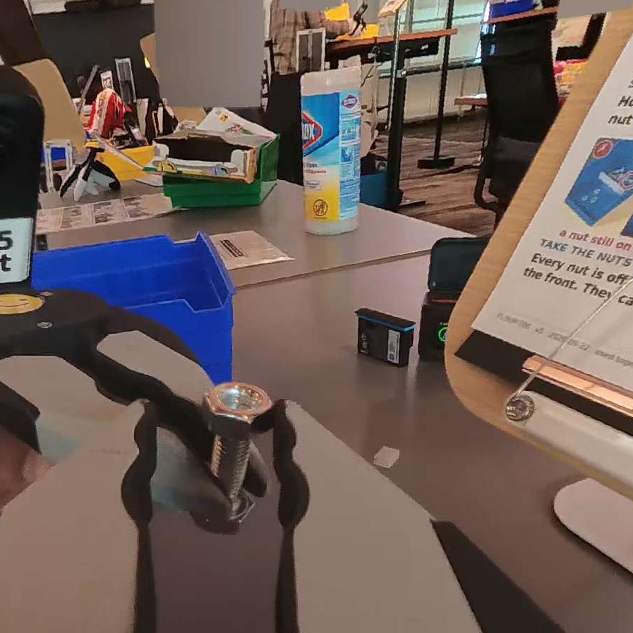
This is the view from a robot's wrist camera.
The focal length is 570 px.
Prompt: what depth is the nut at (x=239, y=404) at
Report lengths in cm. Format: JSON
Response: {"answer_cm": 14.4}

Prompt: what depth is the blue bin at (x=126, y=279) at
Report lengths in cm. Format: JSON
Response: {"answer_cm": 55.7}

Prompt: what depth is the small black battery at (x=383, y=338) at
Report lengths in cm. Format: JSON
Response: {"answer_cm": 51.7}

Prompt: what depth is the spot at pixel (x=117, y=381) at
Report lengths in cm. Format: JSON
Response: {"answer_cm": 19.3}

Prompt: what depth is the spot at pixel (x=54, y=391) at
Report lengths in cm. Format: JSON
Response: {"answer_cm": 16.7}

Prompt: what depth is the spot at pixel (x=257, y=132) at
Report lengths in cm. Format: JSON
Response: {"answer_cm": 141.6}

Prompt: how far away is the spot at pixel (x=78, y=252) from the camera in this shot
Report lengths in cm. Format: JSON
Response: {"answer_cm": 54.0}

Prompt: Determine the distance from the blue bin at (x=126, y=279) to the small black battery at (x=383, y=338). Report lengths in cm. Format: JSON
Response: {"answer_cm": 25.2}

